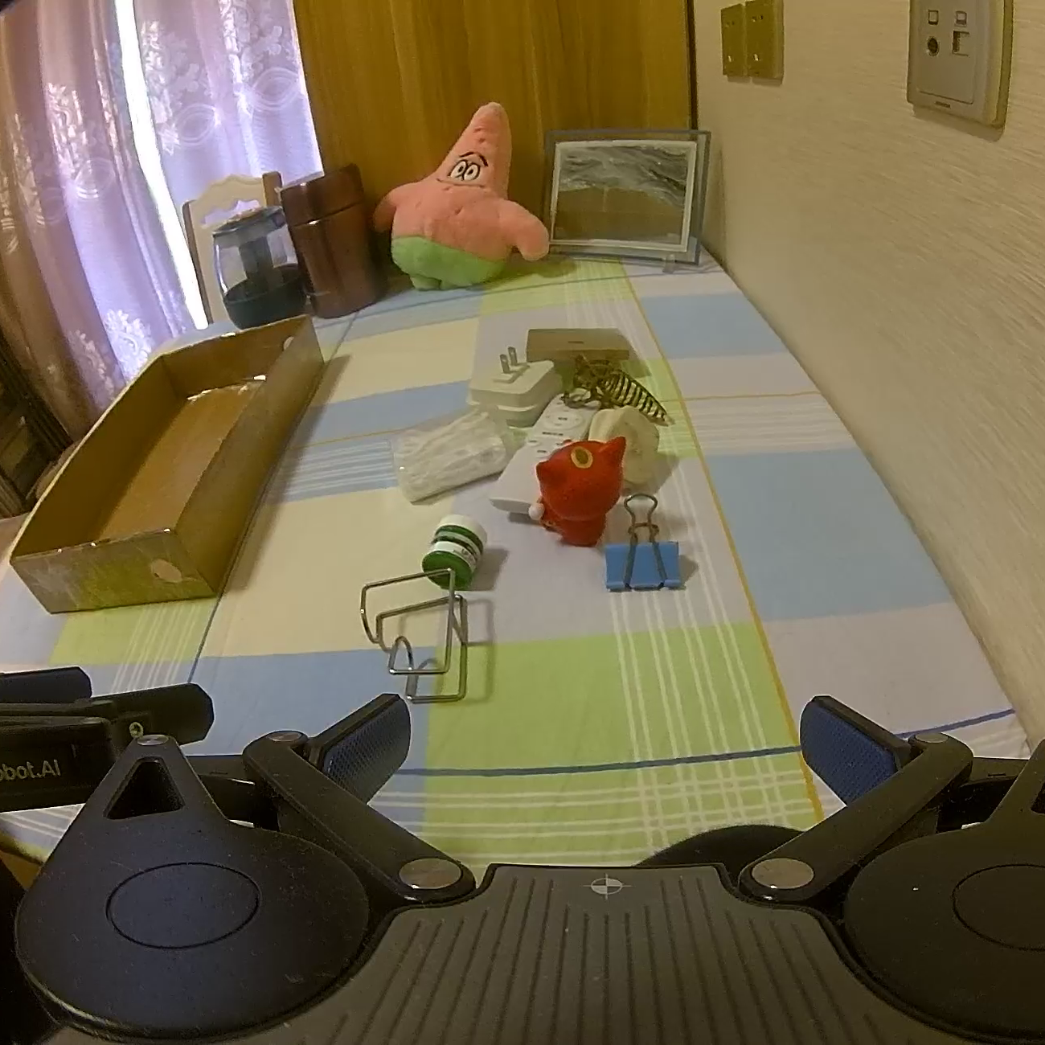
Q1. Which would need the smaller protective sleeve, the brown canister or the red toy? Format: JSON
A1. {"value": "the red toy"}

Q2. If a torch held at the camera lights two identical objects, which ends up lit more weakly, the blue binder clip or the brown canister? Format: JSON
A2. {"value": "the brown canister"}

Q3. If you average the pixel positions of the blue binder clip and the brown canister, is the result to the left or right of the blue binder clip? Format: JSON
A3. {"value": "left"}

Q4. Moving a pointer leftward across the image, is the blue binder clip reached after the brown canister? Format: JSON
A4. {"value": "no"}

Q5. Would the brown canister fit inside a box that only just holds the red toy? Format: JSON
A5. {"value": "no"}

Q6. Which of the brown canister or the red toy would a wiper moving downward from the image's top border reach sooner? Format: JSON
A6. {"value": "the brown canister"}

